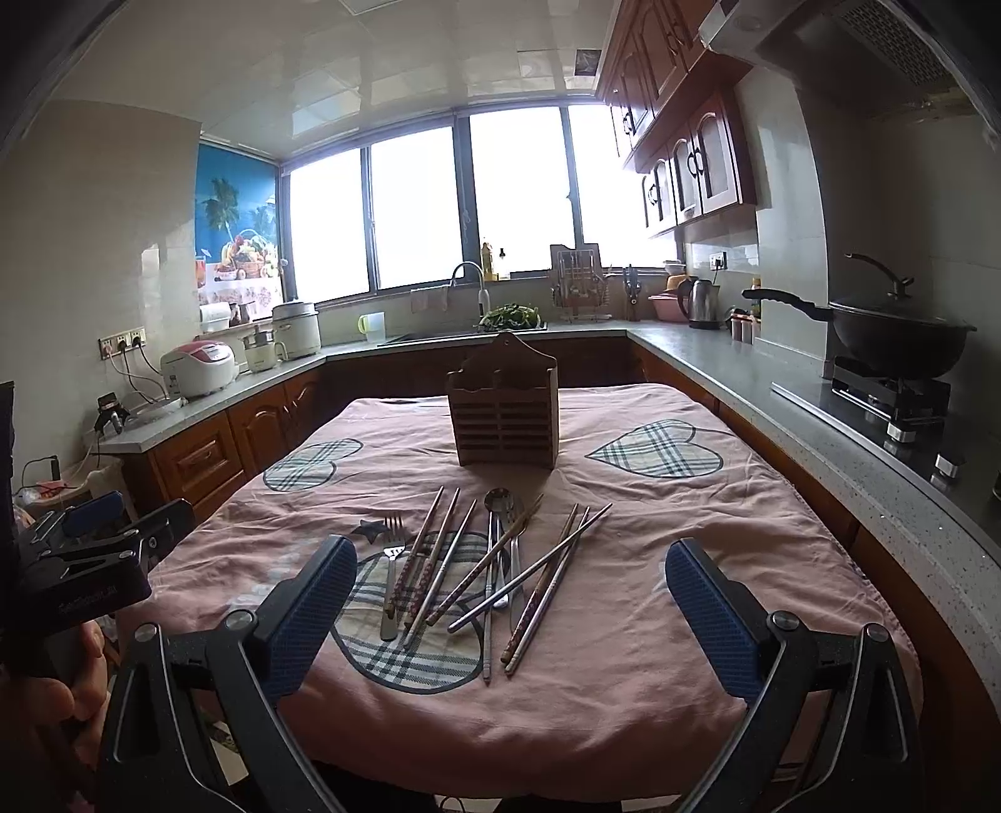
Input: Give me the range from the camera to the wooden holder.
Output: Roughly 20.5 inches
Input: What's the minimum gripper opening that fits around the wooden holder?
Output: Roughly 6.0 inches
Input: Checking: how far is the fork at pixel (391, 622) from my camera right now?
Output: Roughly 11.3 inches
